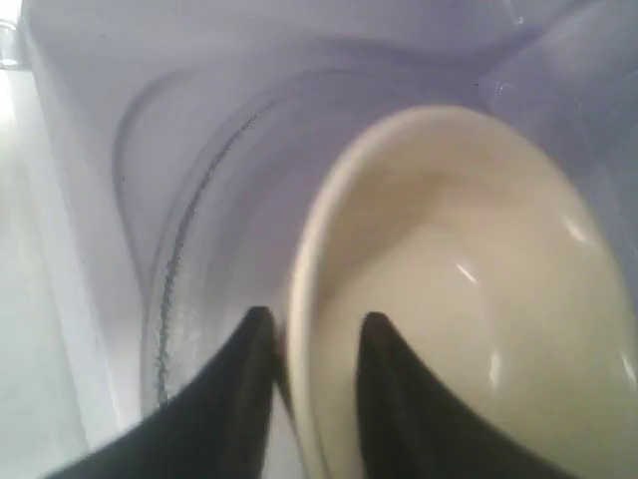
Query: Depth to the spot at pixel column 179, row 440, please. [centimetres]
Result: 7 centimetres
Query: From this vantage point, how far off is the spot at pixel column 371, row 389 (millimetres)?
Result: 99 millimetres
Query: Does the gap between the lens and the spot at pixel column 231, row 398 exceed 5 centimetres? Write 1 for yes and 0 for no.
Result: 1
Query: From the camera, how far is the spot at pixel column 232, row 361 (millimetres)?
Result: 90 millimetres
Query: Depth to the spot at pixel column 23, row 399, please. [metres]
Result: 0.15 metres
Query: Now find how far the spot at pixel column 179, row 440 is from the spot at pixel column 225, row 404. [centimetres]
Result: 1 centimetre
